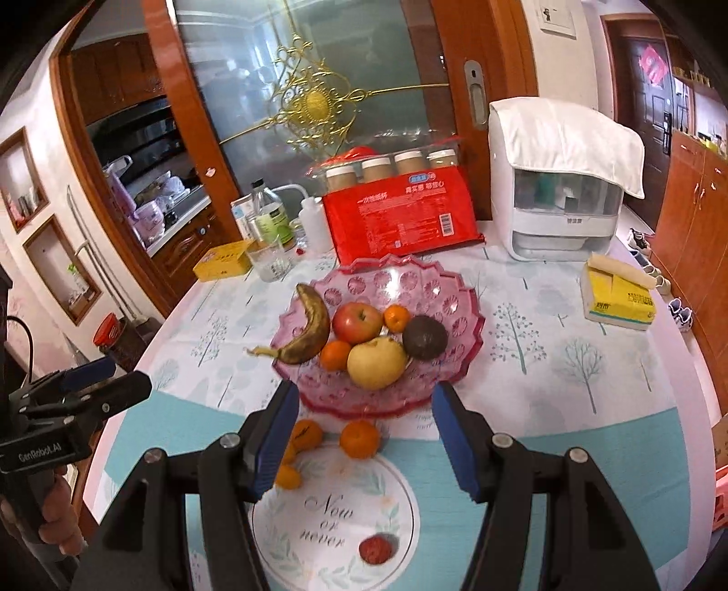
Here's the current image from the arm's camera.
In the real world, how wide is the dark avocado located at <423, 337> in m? 0.056 m
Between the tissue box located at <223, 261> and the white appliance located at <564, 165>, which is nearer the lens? the white appliance
